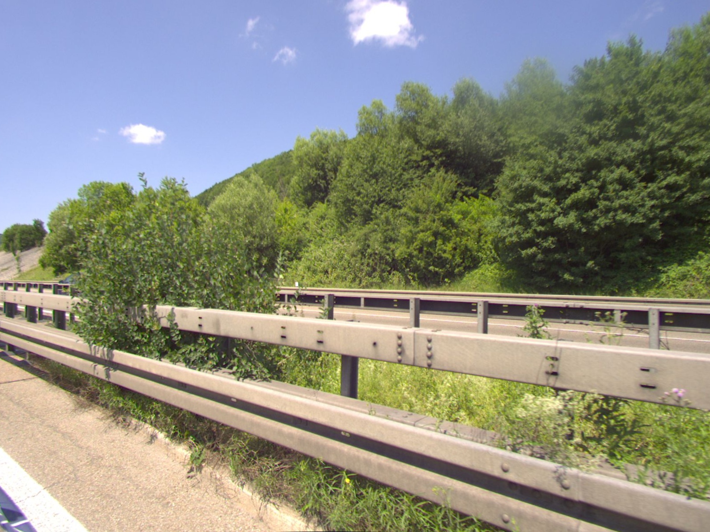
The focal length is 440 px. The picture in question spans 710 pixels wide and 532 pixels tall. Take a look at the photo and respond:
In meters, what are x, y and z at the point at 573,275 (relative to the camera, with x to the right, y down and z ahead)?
(10.56, 0.45, 21.94)

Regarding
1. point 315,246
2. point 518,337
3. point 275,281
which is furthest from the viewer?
point 315,246

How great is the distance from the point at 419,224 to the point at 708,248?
530 inches

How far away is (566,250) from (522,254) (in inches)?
88.8

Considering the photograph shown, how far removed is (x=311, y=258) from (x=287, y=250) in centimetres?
2934

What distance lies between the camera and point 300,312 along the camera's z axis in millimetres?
5071

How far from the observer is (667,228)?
2076cm

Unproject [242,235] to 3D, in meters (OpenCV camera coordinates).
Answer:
(-1.04, -0.28, 4.06)

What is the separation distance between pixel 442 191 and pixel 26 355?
22.8 m

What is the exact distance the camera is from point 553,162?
20948mm

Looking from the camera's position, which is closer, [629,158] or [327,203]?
[629,158]

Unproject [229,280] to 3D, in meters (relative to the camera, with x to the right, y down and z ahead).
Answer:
(-1.15, 0.13, 4.01)

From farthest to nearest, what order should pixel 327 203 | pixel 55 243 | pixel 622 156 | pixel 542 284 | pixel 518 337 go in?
pixel 55 243 > pixel 327 203 > pixel 542 284 > pixel 622 156 > pixel 518 337

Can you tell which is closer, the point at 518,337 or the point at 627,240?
the point at 518,337

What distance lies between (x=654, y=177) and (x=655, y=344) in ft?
70.5

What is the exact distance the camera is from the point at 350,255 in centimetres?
3160

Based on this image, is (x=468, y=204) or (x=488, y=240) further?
(x=468, y=204)

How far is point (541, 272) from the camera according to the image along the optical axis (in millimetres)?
24190

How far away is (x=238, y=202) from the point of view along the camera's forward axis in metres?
35.4

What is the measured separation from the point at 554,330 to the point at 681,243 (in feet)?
70.3

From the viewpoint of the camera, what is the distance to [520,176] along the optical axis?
70.2 feet

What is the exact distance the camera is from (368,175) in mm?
32850

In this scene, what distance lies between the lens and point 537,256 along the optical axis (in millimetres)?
21149
